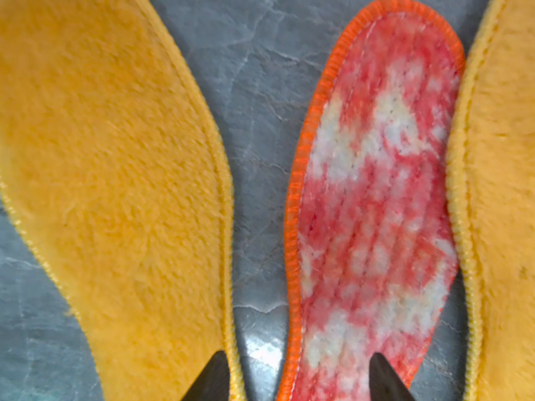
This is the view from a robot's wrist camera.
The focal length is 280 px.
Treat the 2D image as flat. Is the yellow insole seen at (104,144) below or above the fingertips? above
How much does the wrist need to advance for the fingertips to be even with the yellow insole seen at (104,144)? 1.3 inches
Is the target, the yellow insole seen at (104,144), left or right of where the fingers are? left
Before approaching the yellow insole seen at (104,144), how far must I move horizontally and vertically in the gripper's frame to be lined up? left by 2.7 inches, then up by 2.5 inches
